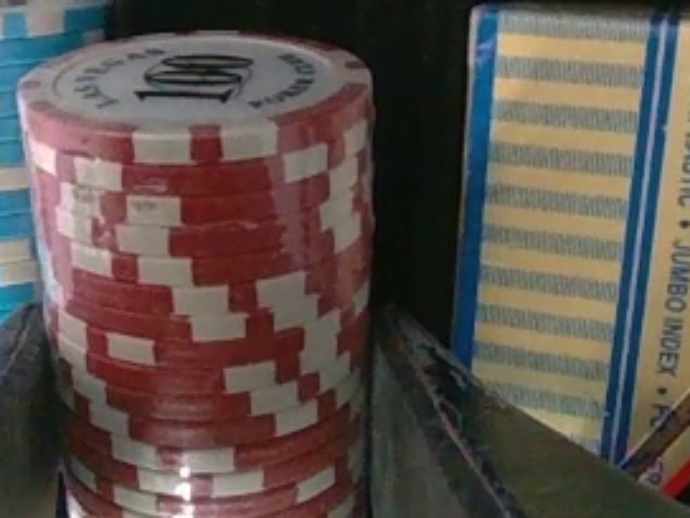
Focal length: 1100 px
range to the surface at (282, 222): 12 cm.
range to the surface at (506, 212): 13 cm.
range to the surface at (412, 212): 14 cm.
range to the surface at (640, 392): 13 cm.
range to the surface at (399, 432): 12 cm.
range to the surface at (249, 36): 14 cm.
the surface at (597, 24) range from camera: 13 cm.
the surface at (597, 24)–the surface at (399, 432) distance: 5 cm.
